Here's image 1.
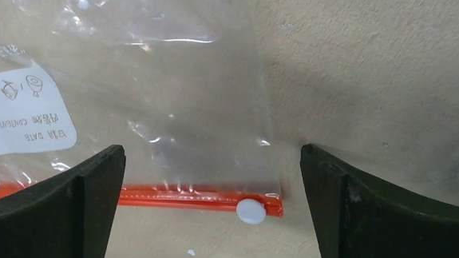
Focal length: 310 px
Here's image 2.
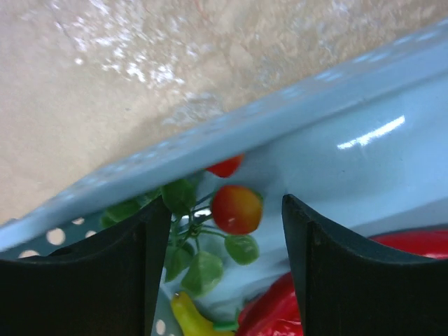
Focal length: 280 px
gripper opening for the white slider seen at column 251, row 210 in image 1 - 1.5 centimetres
